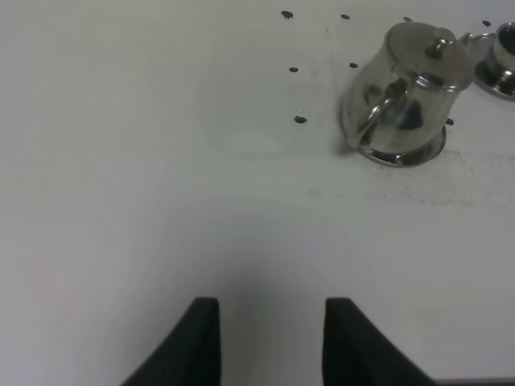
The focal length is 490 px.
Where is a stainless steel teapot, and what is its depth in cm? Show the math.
Position in the image: (399, 100)
Endpoints: (378, 160), (434, 27)
Size in pixels = √((434 − 378)² + (160 − 27)²) = 144 px
Actual size ≈ 11.3 cm
Distance from the camera = focal length × actual size / size in pixels = 490 × 11.3 / 144 = 38.5 cm
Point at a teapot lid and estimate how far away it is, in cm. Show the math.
Position in the image: (428, 54)
Endpoints: (387, 48), (472, 63)
Size in pixels = √((472 − 387)² + (63 − 48)²) = 86 px
Actual size ≈ 6.5 cm
Distance from the camera = focal length × actual size / size in pixels = 490 × 6.5 / 86 = 37.0 cm
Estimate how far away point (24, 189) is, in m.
0.366
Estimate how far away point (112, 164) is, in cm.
39.0
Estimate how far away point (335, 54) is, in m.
0.496
